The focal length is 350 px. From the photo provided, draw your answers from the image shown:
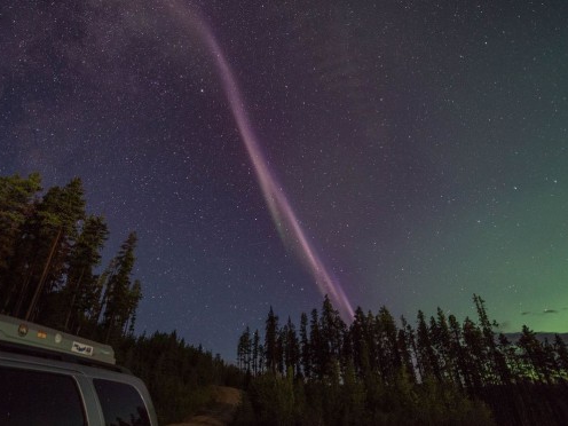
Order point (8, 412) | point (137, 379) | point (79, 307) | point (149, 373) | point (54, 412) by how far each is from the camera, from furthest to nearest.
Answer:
1. point (79, 307)
2. point (149, 373)
3. point (137, 379)
4. point (54, 412)
5. point (8, 412)

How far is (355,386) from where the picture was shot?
21042mm

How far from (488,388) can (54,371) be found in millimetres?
87642

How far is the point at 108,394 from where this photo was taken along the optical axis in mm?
3677

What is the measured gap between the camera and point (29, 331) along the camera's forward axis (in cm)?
325

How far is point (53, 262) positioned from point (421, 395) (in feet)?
117

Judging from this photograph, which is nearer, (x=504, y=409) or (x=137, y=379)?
(x=137, y=379)

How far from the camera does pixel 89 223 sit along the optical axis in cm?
3929

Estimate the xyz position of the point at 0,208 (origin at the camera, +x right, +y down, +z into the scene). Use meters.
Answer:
(-26.59, -0.37, 31.17)

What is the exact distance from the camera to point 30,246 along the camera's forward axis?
1293 inches

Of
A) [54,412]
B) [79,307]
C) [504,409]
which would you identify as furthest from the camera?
[504,409]

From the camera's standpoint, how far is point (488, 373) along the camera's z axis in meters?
70.6

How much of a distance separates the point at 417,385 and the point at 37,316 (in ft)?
125

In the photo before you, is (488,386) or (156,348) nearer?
(156,348)

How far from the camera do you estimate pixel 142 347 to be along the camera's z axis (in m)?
33.6

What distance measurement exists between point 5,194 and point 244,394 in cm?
2959

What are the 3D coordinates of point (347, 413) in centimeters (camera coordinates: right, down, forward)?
(317, 1016, 1772)

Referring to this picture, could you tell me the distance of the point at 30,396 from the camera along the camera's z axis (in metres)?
2.65

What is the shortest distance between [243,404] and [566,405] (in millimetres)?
78461

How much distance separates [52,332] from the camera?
11.7 ft

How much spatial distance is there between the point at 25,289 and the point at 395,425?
1312 inches

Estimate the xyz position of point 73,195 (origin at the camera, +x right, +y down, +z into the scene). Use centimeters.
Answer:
(-2146, -180, 3428)
